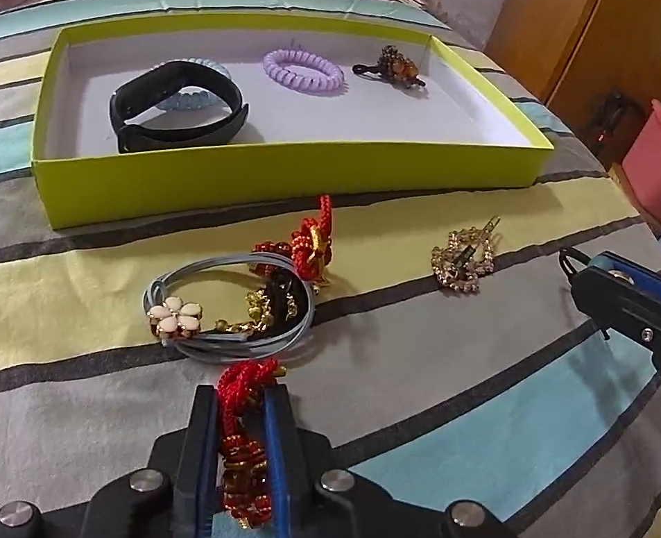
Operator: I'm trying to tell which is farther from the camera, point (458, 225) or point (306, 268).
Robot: point (458, 225)
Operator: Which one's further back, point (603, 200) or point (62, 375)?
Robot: point (603, 200)
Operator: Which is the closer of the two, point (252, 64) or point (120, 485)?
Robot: point (120, 485)
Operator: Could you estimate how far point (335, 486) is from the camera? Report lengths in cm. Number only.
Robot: 7.3
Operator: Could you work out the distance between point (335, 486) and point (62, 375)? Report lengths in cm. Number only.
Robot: 9.4
